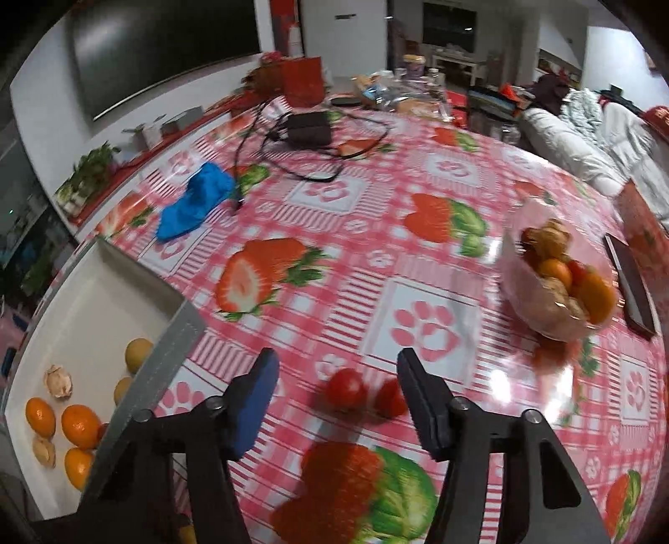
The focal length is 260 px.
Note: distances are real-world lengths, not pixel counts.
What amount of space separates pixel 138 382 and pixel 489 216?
1.076ft

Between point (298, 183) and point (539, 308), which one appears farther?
point (298, 183)

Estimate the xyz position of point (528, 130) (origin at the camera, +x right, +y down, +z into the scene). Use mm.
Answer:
(1622, -1317, 1437)

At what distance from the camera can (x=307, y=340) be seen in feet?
0.53

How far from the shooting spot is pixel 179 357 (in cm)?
14.7

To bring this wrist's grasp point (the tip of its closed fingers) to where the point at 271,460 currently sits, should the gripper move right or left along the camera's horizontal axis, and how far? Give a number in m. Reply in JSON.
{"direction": "left", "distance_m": 0.038}

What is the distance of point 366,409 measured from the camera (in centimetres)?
13.4

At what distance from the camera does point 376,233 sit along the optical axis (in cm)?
21.6

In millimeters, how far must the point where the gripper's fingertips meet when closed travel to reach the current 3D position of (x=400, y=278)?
84

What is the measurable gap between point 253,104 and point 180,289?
2.02 meters

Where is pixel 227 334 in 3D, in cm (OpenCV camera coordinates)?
(-7.6, 3.3, 16.5)

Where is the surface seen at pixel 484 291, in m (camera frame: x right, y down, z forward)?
(0.113, 0.005, 0.176)

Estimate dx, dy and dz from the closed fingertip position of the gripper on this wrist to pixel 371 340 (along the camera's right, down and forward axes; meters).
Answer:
(0.021, -0.002, 0.030)

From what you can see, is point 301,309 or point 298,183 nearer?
point 301,309

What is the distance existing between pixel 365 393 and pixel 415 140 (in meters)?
0.37

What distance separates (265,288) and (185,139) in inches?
71.36

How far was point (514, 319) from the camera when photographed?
0.16 m

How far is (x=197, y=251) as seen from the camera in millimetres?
217

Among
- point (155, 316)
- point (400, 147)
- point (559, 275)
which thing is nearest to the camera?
point (559, 275)

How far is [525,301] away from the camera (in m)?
0.14

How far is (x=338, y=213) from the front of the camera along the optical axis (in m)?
0.23

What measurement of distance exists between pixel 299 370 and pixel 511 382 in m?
0.14

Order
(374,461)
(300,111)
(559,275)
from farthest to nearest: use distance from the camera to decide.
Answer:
(300,111) > (559,275) > (374,461)

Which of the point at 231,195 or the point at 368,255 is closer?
the point at 368,255

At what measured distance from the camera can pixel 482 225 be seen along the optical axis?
0.22m

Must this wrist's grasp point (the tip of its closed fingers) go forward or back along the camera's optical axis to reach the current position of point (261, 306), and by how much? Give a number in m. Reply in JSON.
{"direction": "forward", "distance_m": 0.048}

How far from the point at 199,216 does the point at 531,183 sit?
0.44m
